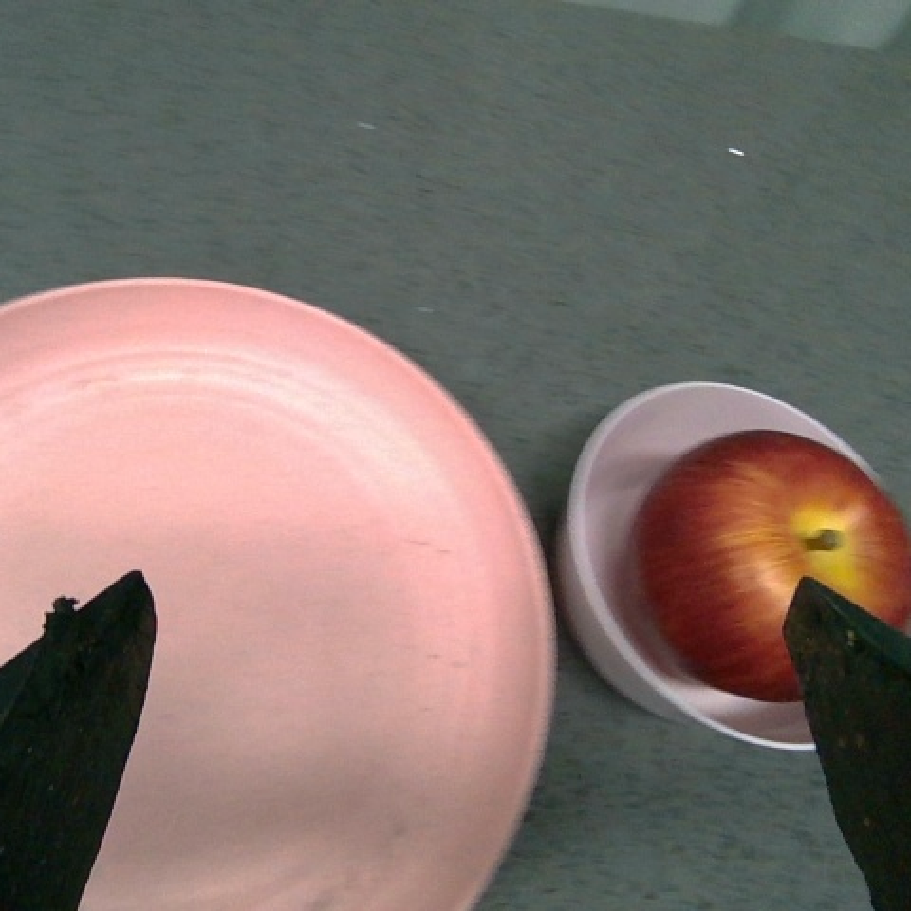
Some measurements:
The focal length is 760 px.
Relative to the apple, is a rightward gripper move in the camera view a move away from or toward it? toward
Which edge of the photo, left or right, is the apple nearer to? right
